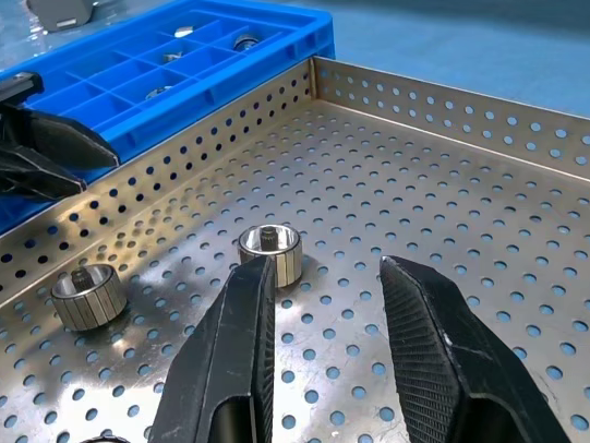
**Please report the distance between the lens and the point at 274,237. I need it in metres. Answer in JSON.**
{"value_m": 0.24}

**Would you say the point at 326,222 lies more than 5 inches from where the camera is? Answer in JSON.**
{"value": true}

